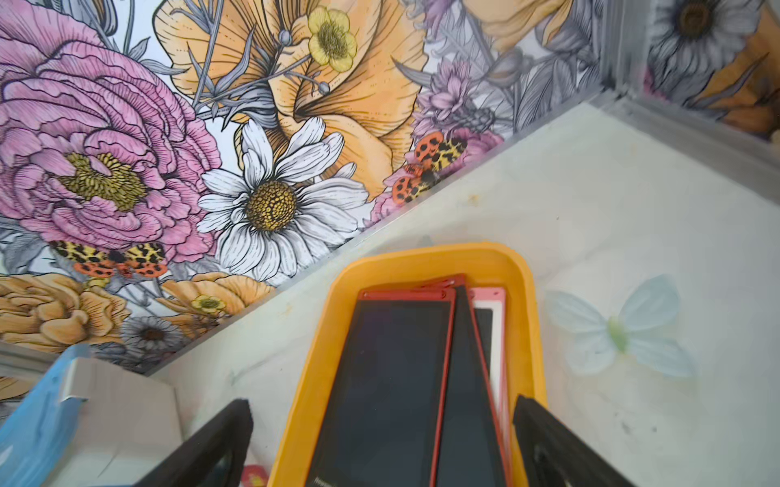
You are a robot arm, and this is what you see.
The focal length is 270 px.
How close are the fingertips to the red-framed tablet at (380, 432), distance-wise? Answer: Around 234 mm.
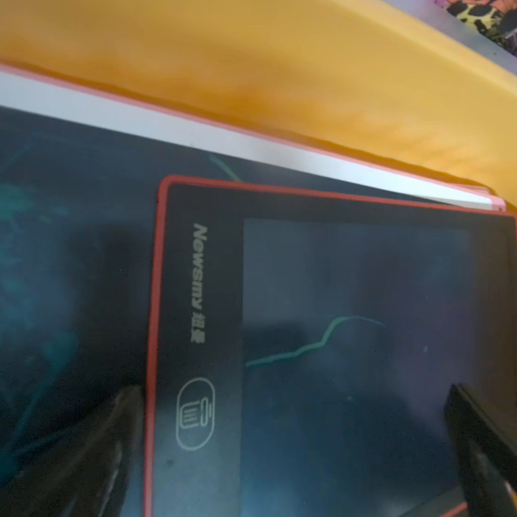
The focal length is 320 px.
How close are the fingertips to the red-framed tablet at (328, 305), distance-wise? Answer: Around 45 mm.
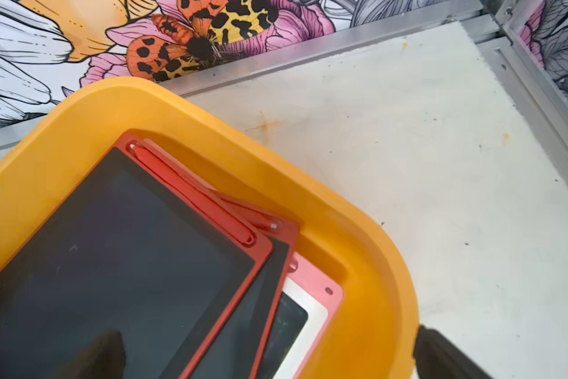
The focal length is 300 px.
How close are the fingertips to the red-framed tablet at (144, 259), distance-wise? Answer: Around 144 mm.
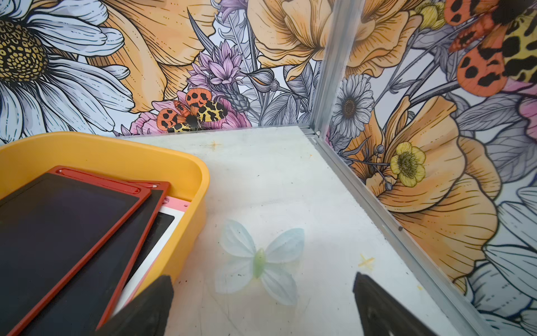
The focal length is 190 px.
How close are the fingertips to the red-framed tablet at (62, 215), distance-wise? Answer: Around 257 mm.
